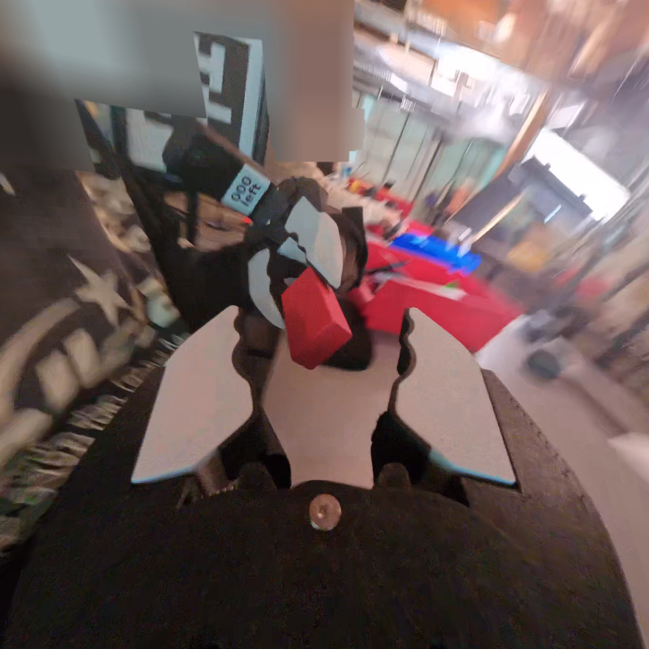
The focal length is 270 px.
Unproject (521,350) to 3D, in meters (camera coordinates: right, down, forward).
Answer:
(0.463, 0.060, 0.639)

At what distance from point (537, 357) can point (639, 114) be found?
5634 mm

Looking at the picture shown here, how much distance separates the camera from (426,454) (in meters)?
0.06

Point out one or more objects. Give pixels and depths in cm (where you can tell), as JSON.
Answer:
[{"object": "block", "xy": [316, 326], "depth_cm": 13.1}, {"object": "blue bin", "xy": [435, 253]}]

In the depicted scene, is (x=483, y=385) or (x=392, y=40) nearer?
(x=483, y=385)

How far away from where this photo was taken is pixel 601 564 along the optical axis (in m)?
0.05

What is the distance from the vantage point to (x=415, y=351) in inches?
3.79

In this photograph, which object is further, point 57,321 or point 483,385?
point 57,321

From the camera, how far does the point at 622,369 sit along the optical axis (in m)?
2.50

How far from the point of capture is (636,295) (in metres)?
2.10

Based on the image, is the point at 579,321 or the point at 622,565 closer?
the point at 622,565

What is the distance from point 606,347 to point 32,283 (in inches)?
78.26

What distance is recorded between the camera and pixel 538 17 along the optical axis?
3446 mm

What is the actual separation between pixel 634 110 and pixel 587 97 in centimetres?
57.9

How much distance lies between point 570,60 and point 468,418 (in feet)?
19.69

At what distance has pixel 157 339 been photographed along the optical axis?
296 mm

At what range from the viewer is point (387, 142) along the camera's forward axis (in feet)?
15.97

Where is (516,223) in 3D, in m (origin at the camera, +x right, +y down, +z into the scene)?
(2.505, -1.315, 3.549)
